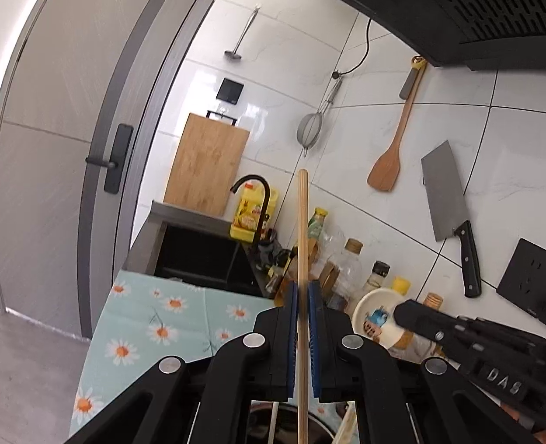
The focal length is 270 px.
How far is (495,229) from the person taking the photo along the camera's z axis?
0.311 meters

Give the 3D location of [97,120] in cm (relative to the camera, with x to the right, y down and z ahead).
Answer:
(-71.7, -39.5, 86.1)

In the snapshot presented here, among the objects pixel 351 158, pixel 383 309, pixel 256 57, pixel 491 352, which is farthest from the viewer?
pixel 256 57

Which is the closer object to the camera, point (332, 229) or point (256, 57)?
point (332, 229)

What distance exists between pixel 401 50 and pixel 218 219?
0.910 metres

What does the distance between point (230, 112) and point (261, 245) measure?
52.5cm

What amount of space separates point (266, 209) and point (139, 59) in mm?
794

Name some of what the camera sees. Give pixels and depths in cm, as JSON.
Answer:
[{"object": "wooden chopstick", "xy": [302, 235], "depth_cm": 13.6}]

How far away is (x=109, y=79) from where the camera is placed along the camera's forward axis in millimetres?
818

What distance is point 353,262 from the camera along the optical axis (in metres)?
0.542

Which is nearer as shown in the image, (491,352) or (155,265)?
(491,352)

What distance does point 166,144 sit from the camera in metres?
0.962

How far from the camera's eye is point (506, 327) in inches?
5.29

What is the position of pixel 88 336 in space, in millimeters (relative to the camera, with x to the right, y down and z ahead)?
(-1044, 619, 1138)

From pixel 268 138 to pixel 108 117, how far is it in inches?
26.52

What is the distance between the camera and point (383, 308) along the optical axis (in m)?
0.434

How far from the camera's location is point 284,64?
0.961m

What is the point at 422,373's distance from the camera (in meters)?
0.057
